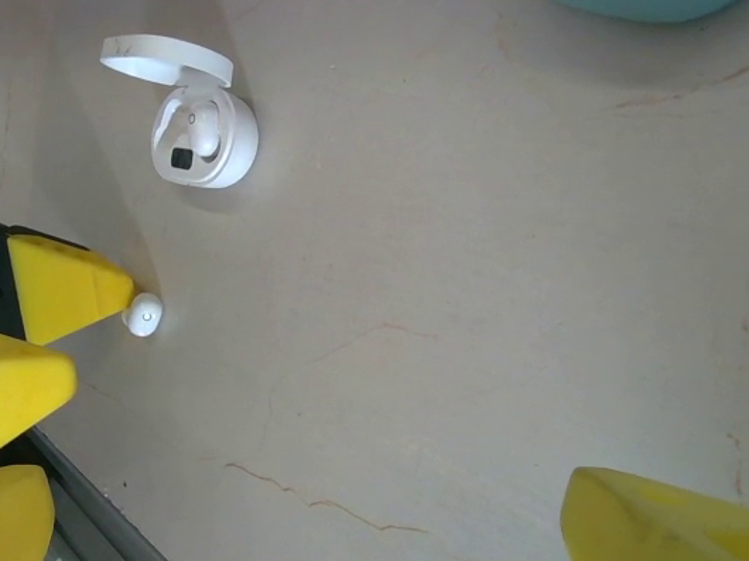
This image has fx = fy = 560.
the white earbud @ [204, 133] side relative to gripper (left/right): Left
the white earbud @ [204, 133] up/down from approach axis (gripper frame): Up: 3.2 cm
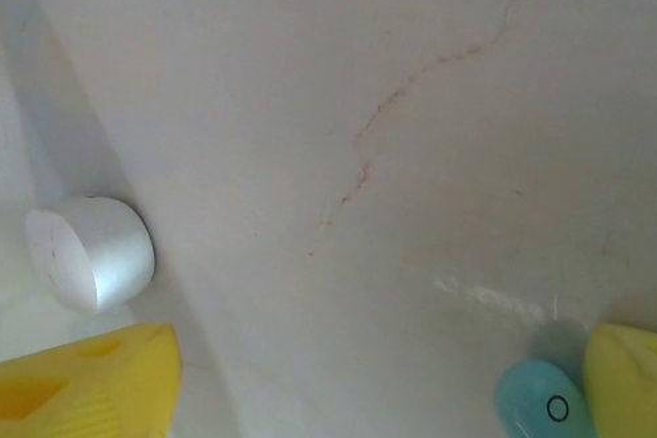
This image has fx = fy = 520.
the tiny pale-blue plastic earbud side relative to gripper (left/right): Right
the tiny pale-blue plastic earbud up/down from approach axis (gripper frame): Down: 0.5 cm
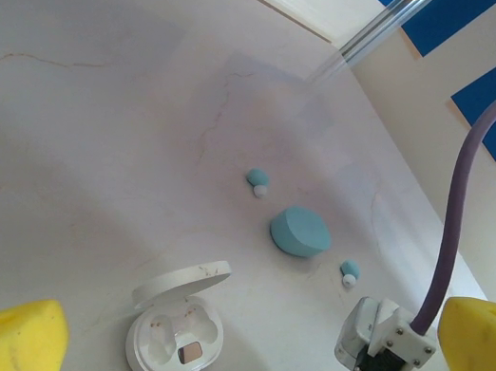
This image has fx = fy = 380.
the white oval charging case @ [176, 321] side relative to gripper (left/right): Left
the white oval charging case up/down from approach axis (gripper frame): Down: 9.1 cm
